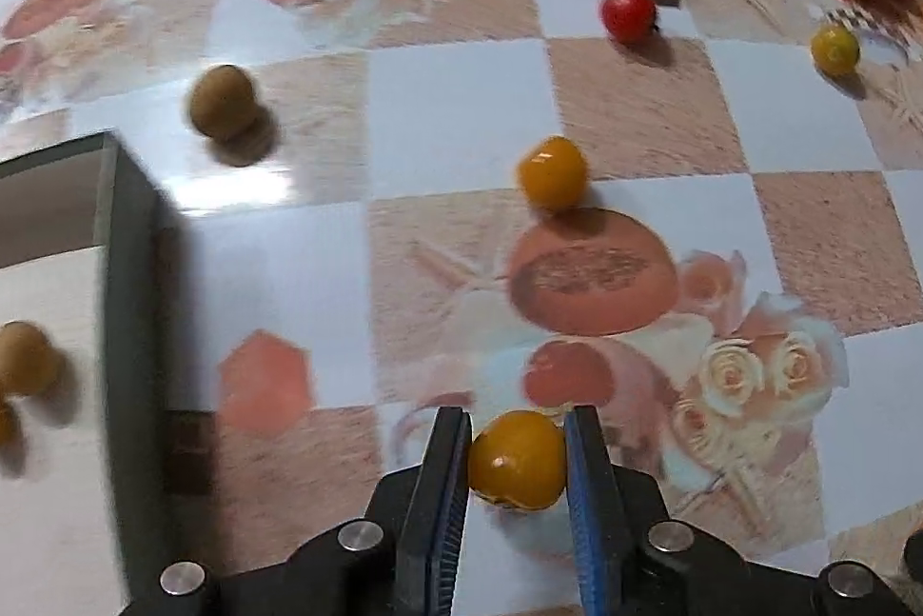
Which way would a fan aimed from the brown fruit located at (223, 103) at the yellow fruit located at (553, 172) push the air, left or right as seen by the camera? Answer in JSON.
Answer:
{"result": "right"}
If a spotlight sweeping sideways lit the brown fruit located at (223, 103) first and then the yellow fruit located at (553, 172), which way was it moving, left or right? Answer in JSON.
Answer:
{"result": "right"}
